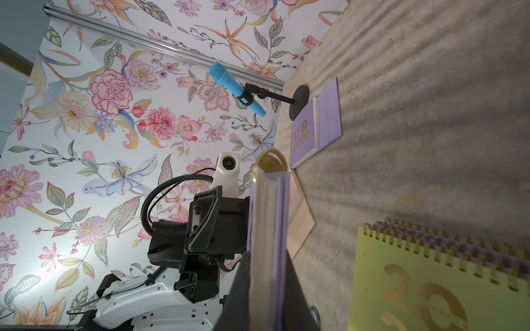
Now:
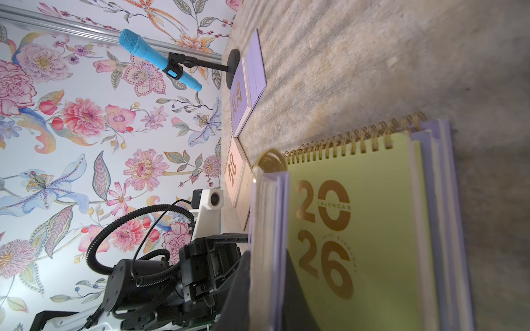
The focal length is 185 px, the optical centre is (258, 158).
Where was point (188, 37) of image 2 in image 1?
[258, 64]
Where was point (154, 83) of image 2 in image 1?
[221, 100]
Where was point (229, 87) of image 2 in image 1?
[292, 118]
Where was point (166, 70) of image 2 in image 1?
[240, 97]
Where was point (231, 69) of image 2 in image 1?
[297, 103]
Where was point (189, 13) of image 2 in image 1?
[265, 46]
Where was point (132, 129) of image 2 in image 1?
[196, 139]
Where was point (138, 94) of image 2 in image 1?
[206, 108]
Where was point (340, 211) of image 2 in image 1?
[451, 323]
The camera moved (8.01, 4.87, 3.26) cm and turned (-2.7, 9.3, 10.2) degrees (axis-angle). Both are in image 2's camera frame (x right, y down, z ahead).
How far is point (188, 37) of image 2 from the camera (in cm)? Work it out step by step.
Same point in image 1: (258, 64)
Lens distortion: small, but non-square pixels can throw off triangulation
Depth by eye ≈ 73.8 cm
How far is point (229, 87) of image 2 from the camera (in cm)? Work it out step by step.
Same point in image 1: (292, 118)
Lens distortion: small
Corrected for the turn = (292, 118) rotated by (2.7, -9.3, -10.2) degrees = (254, 107)
Disparity in x = 254 - 229 = 25 px
Pixels from centre = 254 - 258 = -4 px
Depth = (focal length · move right - pixels from centre · move ahead) / disparity = (185 · 8.01 - (-4) · 3.26) / 25 = (1481.85 - (-13.04)) / 25 = 1494.89 / 25 = 59.8 cm
